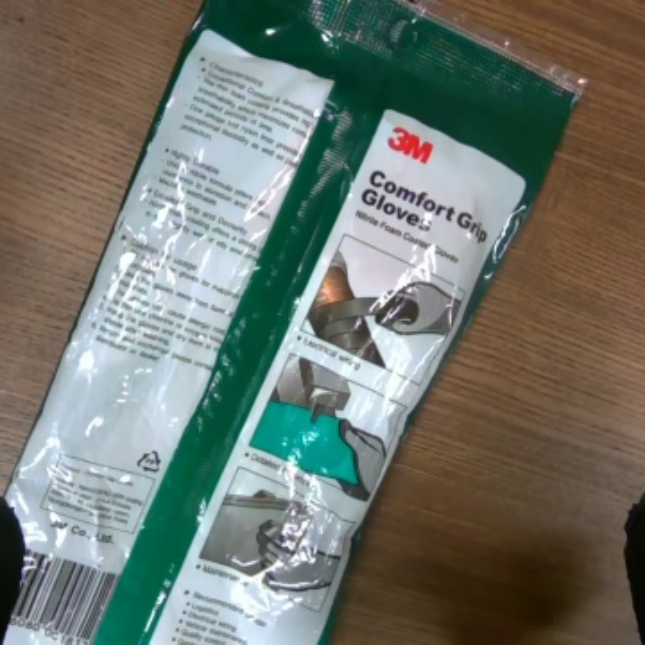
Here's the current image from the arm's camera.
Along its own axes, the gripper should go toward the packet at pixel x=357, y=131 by 11 millimeters right and 42 millimeters up.
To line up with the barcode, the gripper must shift left.
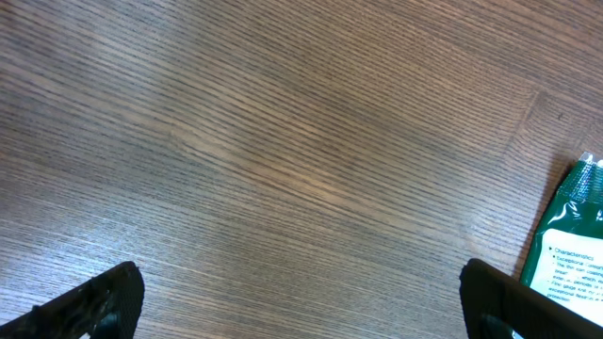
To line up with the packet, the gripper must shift right.
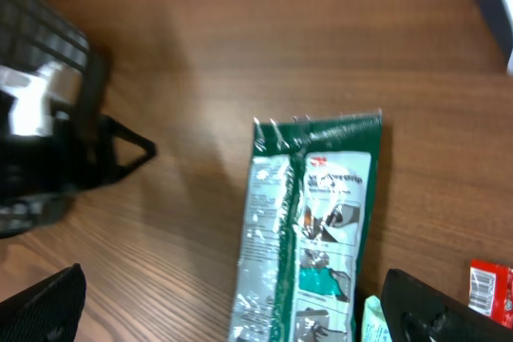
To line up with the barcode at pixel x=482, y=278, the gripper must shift right.
